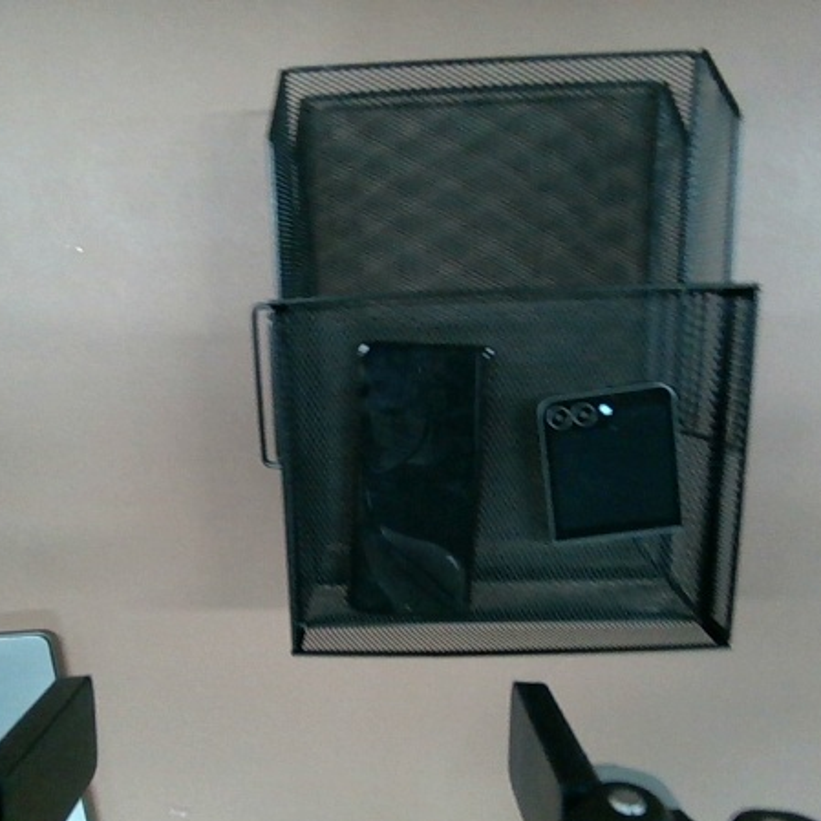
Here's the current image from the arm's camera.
(1) Does the squarish phone @ x=607, y=461 appear somewhere other than left of the photo's centre?
Solution: yes
(2) Suppose the long phone @ x=415, y=476 is rotated so it points at the squarish phone @ x=607, y=461. Does it then point right or left in the camera's view?
Solution: right
